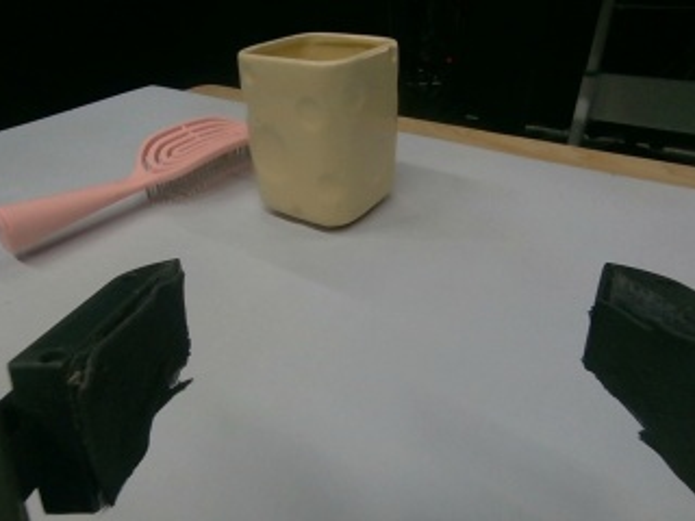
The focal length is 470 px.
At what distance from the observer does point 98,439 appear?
0.064m

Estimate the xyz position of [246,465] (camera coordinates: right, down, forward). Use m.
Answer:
(-0.039, 0.080, 0.183)

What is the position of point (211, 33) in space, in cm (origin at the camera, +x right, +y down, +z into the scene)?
(-41.4, -69.3, 142.7)

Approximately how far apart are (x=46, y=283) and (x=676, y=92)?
67.45 inches

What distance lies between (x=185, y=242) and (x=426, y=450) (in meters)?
0.212

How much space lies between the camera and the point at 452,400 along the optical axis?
0.205 m

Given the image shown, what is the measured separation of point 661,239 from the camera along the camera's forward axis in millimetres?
301

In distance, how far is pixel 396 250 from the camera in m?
0.301

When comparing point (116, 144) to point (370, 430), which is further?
point (116, 144)

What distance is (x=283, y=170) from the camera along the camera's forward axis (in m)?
0.307

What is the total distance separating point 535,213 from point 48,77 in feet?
4.056

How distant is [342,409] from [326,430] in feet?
0.040

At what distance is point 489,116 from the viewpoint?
74.81 inches

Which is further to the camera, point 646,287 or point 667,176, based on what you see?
point 667,176

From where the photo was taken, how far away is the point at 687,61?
4.689 feet

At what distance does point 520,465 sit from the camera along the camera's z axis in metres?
0.180

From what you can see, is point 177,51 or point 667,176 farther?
point 177,51

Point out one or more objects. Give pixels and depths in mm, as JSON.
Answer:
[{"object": "brush", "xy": [124, 189], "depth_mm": 343}, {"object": "cup", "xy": [320, 124], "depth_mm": 275}]
